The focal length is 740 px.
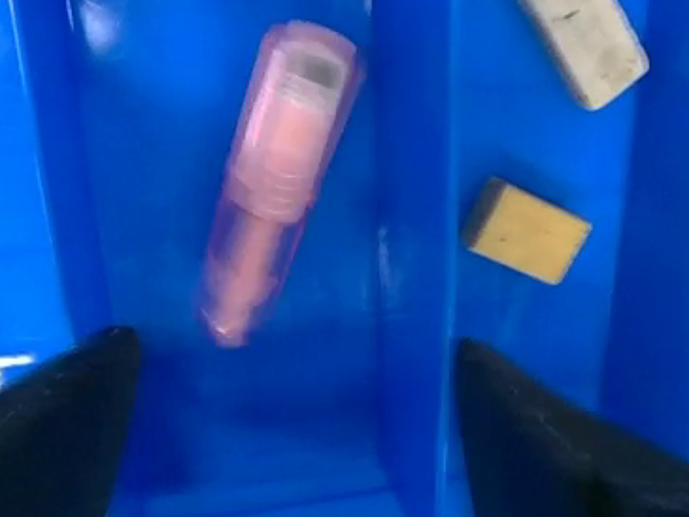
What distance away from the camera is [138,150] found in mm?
198

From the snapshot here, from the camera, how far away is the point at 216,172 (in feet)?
0.673

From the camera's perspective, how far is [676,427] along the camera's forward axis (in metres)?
0.224

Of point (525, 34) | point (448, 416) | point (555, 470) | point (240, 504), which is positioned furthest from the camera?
point (240, 504)

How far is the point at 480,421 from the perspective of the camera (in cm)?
11.9

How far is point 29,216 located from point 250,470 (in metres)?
0.107

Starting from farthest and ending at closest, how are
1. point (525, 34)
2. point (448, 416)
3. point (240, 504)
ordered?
point (240, 504), point (525, 34), point (448, 416)

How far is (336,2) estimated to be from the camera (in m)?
0.196

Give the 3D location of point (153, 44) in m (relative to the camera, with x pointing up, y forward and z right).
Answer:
(0.055, 0.190, -0.049)

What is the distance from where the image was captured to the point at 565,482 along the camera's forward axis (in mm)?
79

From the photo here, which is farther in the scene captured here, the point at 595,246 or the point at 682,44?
the point at 595,246

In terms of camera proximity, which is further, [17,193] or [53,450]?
[17,193]

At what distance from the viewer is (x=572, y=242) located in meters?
0.224

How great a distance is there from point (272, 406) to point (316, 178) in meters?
0.078

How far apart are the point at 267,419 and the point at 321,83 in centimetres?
10.9

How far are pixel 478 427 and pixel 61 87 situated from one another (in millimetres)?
118

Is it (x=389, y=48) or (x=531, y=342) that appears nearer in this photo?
(x=389, y=48)

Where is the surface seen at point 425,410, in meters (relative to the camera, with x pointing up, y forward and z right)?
(-0.040, 0.198, 0.021)

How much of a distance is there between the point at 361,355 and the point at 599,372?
87mm

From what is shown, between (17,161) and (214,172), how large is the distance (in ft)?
0.169

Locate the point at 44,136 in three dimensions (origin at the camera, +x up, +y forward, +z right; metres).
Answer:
(0.024, 0.146, -0.060)

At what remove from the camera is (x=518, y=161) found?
224 mm

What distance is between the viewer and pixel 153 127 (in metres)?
0.197
